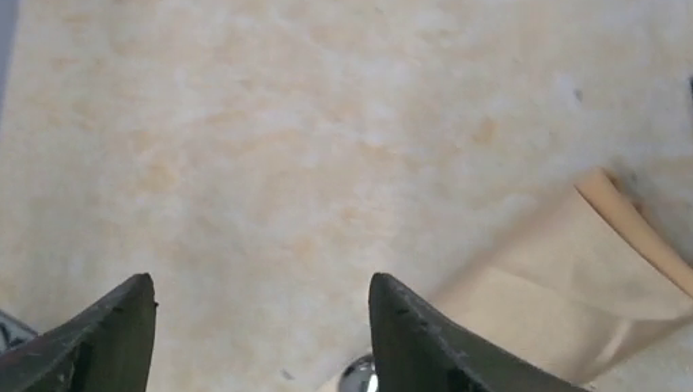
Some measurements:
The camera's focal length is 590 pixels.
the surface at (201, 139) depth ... 0.53 metres
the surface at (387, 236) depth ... 0.41 metres
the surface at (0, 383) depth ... 0.07 metres
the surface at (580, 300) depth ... 0.32 metres
